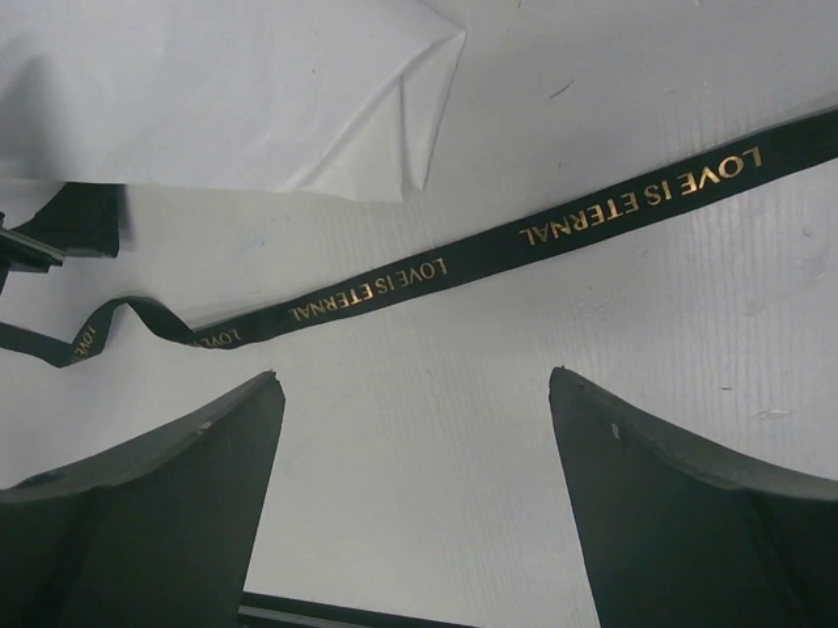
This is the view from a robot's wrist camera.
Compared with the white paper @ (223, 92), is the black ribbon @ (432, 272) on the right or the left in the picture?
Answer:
right
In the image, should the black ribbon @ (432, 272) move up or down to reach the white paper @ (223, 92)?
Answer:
up
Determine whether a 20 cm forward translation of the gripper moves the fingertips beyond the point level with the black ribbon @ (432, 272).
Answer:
Yes
